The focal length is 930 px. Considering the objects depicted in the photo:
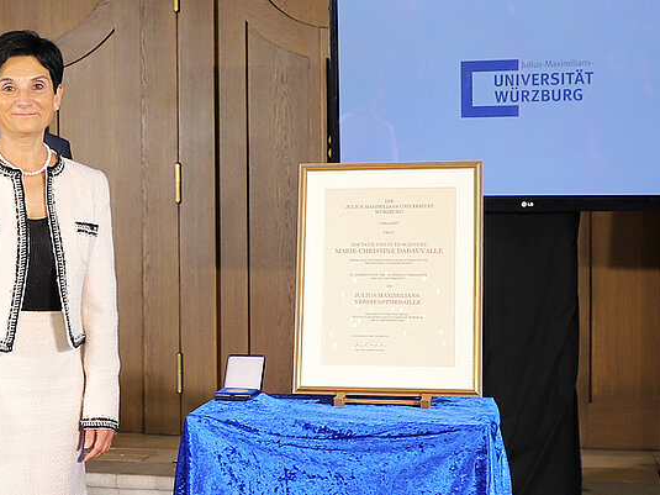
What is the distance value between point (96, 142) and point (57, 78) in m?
2.37

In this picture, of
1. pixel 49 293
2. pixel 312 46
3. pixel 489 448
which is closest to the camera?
pixel 489 448

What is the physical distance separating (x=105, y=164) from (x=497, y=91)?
1882 mm

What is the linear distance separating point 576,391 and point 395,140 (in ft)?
3.80

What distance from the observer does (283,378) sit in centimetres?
395

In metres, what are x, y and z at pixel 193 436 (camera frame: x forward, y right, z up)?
(1.61, -0.23, -0.32)

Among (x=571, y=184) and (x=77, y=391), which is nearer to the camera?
(x=77, y=391)

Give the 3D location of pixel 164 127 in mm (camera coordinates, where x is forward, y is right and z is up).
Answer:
(4041, -707, 513)

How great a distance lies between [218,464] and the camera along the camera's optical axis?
63.0 inches

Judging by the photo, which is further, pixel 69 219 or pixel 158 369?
pixel 158 369

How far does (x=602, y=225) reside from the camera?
12.0 feet

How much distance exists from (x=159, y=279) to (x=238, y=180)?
0.56m

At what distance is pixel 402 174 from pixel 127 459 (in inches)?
91.8

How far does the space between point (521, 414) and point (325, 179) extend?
5.51 ft

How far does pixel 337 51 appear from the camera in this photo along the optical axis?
10.2ft

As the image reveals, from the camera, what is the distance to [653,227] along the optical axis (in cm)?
362

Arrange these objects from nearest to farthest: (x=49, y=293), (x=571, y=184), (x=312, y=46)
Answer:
(x=49, y=293)
(x=571, y=184)
(x=312, y=46)

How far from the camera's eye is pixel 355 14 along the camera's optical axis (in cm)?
309

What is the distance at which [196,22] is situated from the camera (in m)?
3.98

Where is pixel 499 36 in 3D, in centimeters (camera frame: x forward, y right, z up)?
(302, 55, 69)

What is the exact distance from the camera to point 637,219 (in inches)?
143

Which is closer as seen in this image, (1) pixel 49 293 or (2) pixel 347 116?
(1) pixel 49 293

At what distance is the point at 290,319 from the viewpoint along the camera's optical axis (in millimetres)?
3939
